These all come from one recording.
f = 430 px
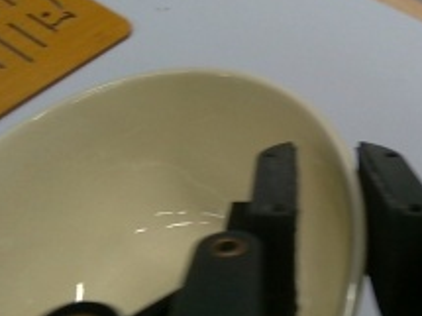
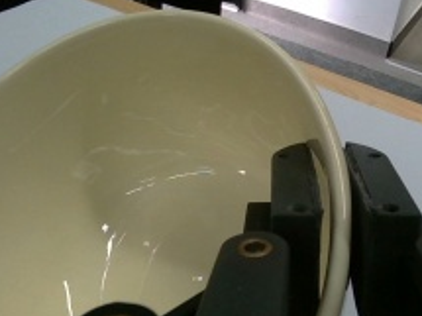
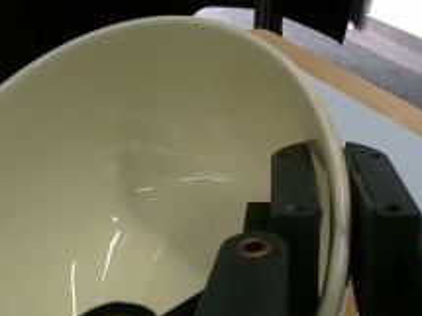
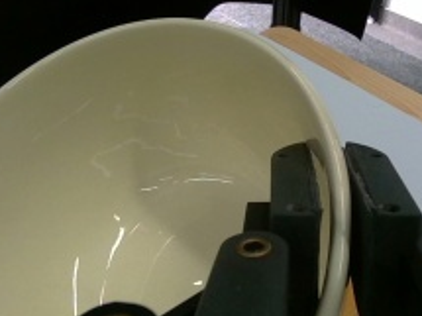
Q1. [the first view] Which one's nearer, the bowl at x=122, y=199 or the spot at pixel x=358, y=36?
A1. The bowl at x=122, y=199.

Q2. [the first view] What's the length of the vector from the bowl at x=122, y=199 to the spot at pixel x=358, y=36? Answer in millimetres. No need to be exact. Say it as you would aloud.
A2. Two hundred fifty millimetres.

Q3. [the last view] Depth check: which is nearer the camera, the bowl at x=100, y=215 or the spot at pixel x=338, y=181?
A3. The spot at pixel x=338, y=181.

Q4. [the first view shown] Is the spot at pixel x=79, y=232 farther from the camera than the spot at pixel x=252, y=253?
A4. Yes.

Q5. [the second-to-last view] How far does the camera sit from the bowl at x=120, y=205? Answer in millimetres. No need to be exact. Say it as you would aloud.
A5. One hundred eighty-two millimetres.

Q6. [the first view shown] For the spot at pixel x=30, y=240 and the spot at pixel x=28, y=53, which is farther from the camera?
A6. The spot at pixel x=28, y=53.

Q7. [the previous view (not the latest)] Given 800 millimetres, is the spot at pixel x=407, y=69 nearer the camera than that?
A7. No.

